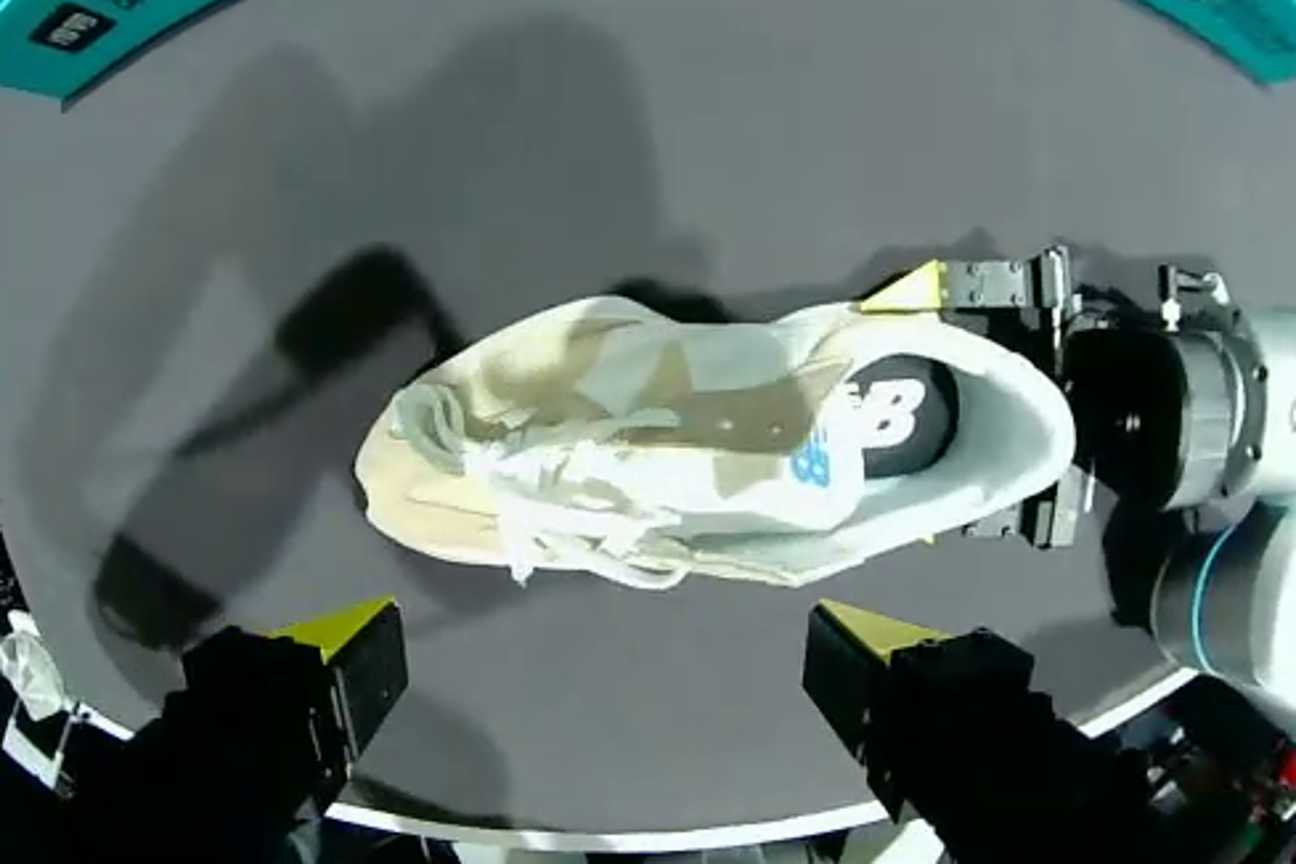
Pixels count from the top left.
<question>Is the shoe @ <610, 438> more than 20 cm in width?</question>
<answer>no</answer>
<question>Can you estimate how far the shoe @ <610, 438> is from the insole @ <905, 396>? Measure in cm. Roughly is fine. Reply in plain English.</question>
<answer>The real-world distance between the insole @ <905, 396> and the shoe @ <610, 438> is approximately 13 cm.</answer>
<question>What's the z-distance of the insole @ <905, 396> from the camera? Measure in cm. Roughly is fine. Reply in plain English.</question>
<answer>The depth at the insole @ <905, 396> is 22 cm.</answer>
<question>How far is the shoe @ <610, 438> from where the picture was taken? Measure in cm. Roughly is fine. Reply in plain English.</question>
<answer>The depth at the shoe @ <610, 438> is 18 cm.</answer>
